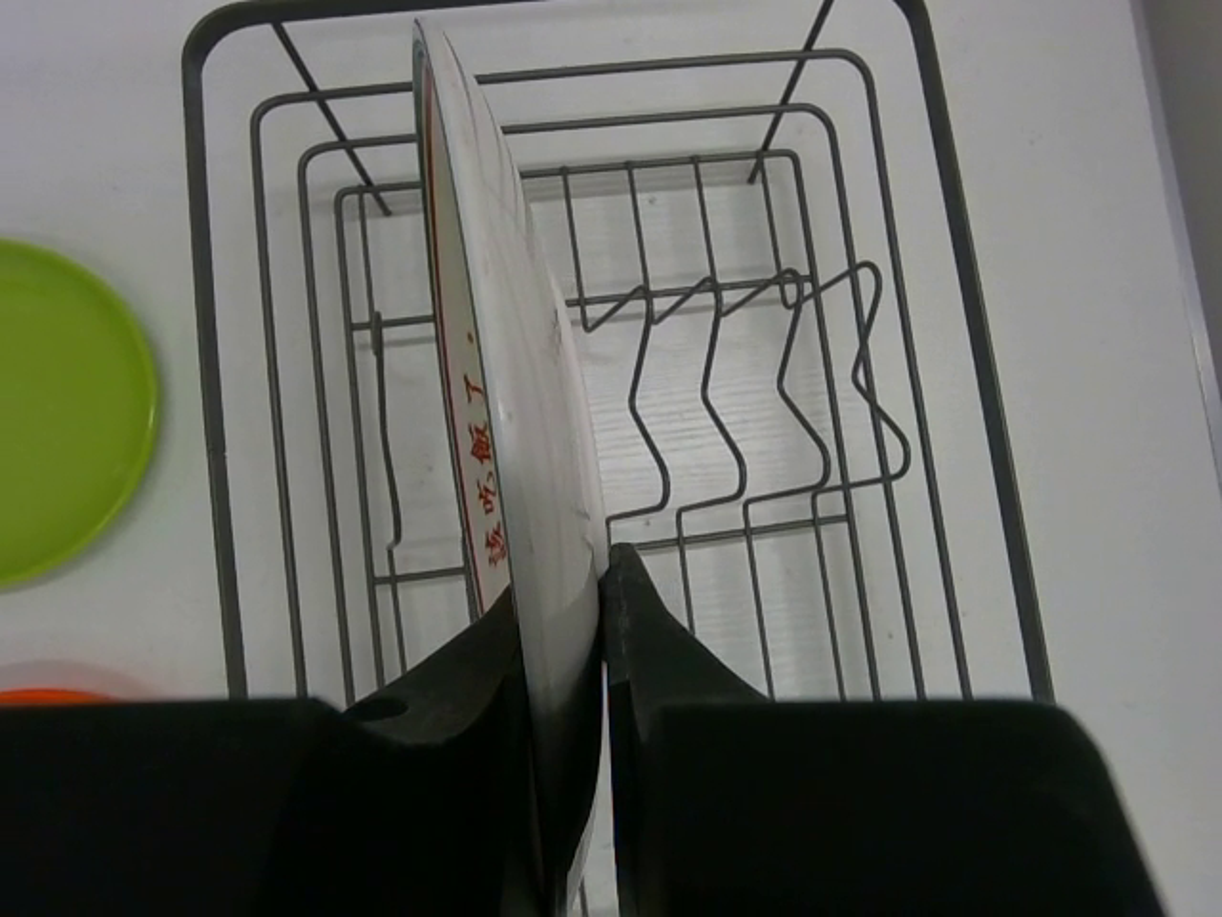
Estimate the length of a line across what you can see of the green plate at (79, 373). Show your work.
Real span ≈ 12.2 cm
Opposite edges: (79, 266), (79, 549)
Span in the image = 549 - 266 = 283 px
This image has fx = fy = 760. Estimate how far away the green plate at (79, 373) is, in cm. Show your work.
Depth = focal length × real span / span in the image = 760 × 12.2 / 283 = 32.8 cm
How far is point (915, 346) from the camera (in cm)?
36.2
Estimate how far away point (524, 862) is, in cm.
6.5
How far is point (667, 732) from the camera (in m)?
0.035
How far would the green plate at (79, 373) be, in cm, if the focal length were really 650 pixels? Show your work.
Depth = focal length × real span / span in the image = 650 × 12.2 / 283 = 28.0 cm
